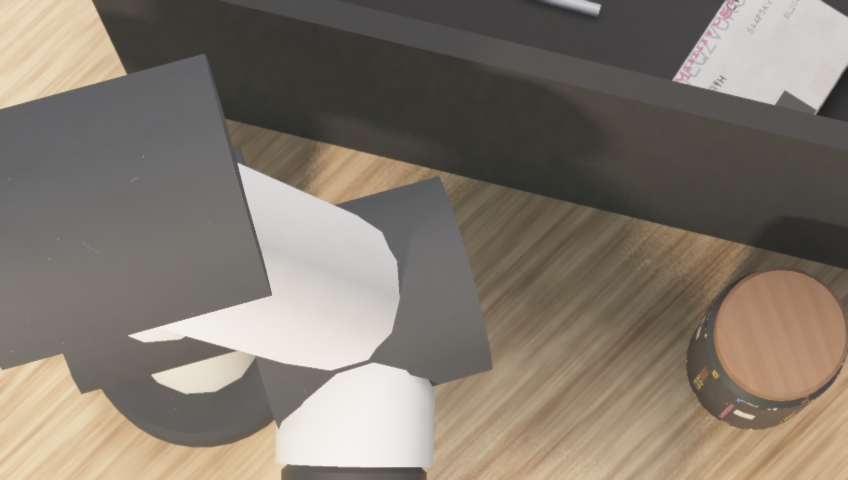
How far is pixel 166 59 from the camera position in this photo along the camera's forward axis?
3.645ft

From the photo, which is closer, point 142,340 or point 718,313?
point 142,340

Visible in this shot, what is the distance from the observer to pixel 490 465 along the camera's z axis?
1165 mm

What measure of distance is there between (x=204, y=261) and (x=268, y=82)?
0.371 metres

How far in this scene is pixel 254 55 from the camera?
1.062m

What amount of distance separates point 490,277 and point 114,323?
17.81 inches

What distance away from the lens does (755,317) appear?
1.067 m

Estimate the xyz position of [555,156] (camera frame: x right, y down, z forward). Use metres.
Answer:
(0.065, -0.041, 1.107)

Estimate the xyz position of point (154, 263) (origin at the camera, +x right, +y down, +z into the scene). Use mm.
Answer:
(-89, 8, 740)

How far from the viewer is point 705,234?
1188 millimetres

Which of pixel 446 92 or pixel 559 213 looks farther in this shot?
pixel 559 213

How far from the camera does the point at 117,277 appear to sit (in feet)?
2.428

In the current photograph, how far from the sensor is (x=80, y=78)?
3.964 feet

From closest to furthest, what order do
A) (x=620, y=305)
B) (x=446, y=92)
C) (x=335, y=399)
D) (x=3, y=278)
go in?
(x=3, y=278), (x=335, y=399), (x=446, y=92), (x=620, y=305)

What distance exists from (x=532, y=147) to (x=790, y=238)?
15.1cm

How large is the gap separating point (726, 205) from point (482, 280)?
0.470ft

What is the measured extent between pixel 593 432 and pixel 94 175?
49.2 centimetres

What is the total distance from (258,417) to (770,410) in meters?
0.258

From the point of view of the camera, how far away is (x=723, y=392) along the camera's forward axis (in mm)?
1098

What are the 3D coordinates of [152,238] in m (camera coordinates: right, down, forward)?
(-0.090, 0.000, 0.736)

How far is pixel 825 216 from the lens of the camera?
109.1cm

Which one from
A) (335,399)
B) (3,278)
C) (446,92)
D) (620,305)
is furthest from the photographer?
(620,305)

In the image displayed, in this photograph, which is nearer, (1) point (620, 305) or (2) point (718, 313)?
(2) point (718, 313)
